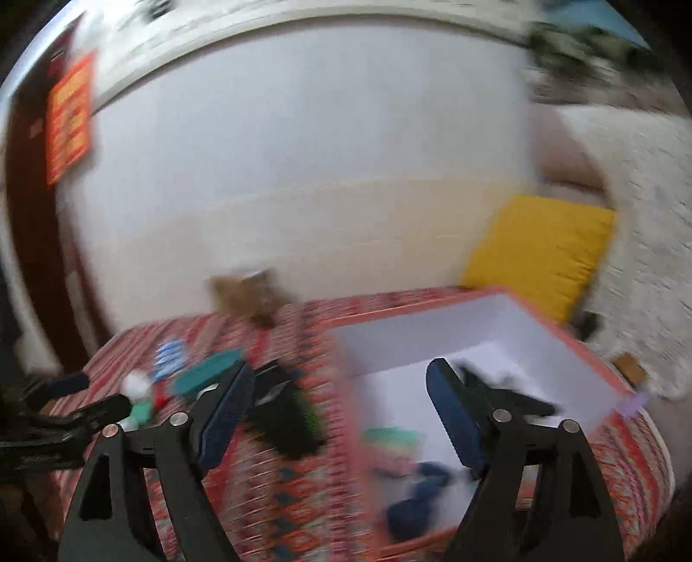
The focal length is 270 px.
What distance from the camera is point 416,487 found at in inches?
9.94

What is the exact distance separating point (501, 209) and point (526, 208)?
0.101 m

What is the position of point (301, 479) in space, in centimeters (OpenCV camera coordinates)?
(-5.2, 25.0, 29.1)

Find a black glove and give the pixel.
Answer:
[514, 394]

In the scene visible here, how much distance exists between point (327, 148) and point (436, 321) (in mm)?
506

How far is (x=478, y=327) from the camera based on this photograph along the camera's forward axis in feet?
1.510

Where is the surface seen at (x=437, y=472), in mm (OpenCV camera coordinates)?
(124, 228, 267)

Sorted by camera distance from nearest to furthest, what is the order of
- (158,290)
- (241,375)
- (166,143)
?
(241,375)
(166,143)
(158,290)

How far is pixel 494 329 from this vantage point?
465 millimetres

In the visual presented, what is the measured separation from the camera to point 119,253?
72.0 centimetres

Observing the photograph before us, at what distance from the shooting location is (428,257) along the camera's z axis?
75.9 cm

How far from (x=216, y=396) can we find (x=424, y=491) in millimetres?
299

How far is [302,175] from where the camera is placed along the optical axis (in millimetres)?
653

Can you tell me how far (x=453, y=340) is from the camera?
0.459 metres

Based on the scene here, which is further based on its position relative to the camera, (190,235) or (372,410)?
(190,235)

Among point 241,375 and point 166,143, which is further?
point 166,143

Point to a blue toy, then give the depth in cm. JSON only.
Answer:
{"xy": [414, 496], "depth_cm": 24.0}

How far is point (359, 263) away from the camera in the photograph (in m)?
0.765

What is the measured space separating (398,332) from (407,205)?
0.414 m
